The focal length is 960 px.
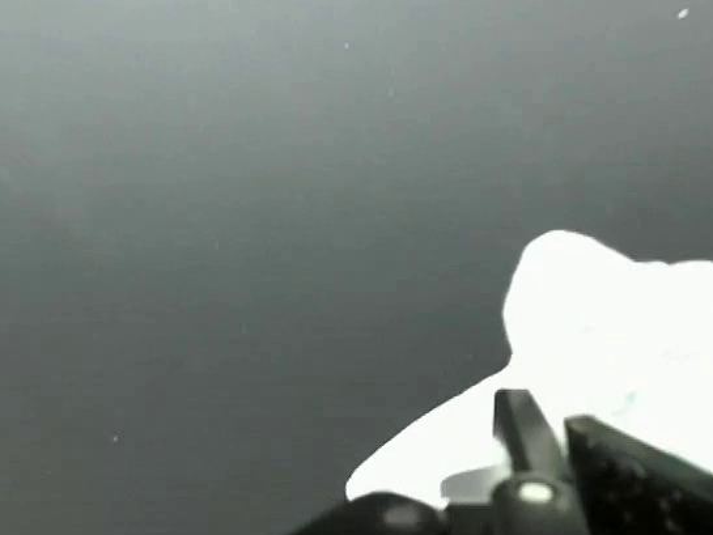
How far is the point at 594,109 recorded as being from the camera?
26.7 cm

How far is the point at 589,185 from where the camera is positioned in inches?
10.67

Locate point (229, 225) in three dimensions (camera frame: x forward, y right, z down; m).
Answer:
(0.327, -0.043, -0.014)

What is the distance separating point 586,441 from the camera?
0.489ft

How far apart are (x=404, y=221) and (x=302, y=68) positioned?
57mm

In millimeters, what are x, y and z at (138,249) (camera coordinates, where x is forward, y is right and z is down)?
(345, -78, -6)

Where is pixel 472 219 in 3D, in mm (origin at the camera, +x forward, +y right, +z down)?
(288, 35, -14)

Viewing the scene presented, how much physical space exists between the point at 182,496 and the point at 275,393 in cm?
6.2

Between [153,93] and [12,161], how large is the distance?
0.071 meters

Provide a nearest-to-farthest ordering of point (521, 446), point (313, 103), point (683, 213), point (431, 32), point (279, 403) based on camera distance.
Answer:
point (521, 446) → point (683, 213) → point (431, 32) → point (313, 103) → point (279, 403)

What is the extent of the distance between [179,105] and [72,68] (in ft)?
0.151

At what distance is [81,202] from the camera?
0.353 meters

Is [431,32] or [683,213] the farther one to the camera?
[431,32]

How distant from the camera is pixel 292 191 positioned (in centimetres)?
31.4

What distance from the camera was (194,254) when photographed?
1.101 feet

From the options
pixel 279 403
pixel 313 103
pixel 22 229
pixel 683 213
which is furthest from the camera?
pixel 22 229

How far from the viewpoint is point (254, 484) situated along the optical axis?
1.113 ft

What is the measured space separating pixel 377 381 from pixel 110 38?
147 mm

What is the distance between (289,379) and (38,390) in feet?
0.378

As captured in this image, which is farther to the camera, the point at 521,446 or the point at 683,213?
the point at 683,213

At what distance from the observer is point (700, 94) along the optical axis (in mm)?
255

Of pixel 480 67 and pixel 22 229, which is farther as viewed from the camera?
pixel 22 229

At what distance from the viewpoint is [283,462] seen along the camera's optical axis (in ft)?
1.091
